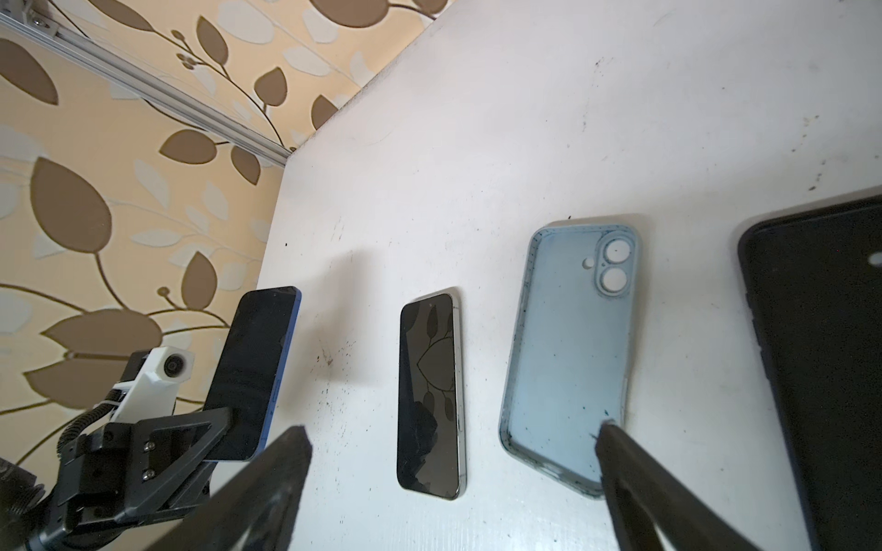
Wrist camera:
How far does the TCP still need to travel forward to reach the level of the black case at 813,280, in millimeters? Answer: Approx. 59 millimeters.
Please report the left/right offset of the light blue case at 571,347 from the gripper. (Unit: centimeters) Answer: For the light blue case at 571,347: 8.0 centimeters to the right.
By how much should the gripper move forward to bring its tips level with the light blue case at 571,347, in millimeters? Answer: Estimated 98 millimeters.
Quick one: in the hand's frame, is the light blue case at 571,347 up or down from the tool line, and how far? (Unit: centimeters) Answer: The up/down offset of the light blue case at 571,347 from the tool axis, in the tool frame, is 4.8 centimeters down.
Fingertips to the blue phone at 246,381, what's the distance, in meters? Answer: The gap is 0.271 meters.
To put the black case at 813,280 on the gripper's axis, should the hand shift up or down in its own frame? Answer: In the gripper frame, the vertical direction toward the black case at 813,280 is up.
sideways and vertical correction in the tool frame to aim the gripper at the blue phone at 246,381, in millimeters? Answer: The in-plane displacement from the gripper axis to the blue phone at 246,381 amounts to 187 millimeters to the left and 127 millimeters down.
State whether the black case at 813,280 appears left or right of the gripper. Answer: Right, as far as I can tell.
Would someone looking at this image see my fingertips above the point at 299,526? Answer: Yes.
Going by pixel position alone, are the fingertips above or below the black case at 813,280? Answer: In the photo, the fingertips are below the black case at 813,280.
